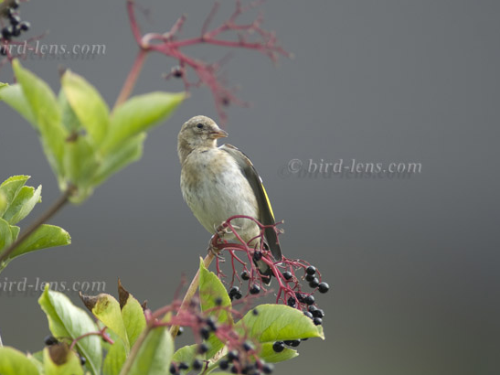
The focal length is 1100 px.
Quick one: depth of the green leaf at [44, 115]?
a) 64.8 centimeters b) 139.4 centimeters c) 299.9 centimeters d) 30.1 centimeters
Answer: a
does the camera sit more than 100 centimeters from the bare branch at [27, 232]
a) Yes b) No
Answer: b
Which is nearest the camera out of pixel [20, 202] and pixel [41, 105]?
a) pixel [41, 105] b) pixel [20, 202]
Answer: a
the depth at pixel [121, 131]?
a) 122.3 centimeters b) 64.4 centimeters c) 17.9 centimeters d) 33.9 centimeters
Answer: b
Range to pixel [89, 178]?
a) 22.1 centimeters b) 31.5 centimeters c) 44.9 centimeters d) 64.1 centimeters
Answer: d
I want to know how far pixel [89, 178] is from the green leaf at [44, 115].
a) 16.9 centimeters b) 4.6 centimeters c) 32.3 centimeters d) 8.9 centimeters
Answer: b
Pixel [20, 202] and the bare branch at [27, 232]: distance?
a) 3.6 centimeters b) 12.4 centimeters c) 23.0 centimeters d) 6.7 centimeters
Answer: c
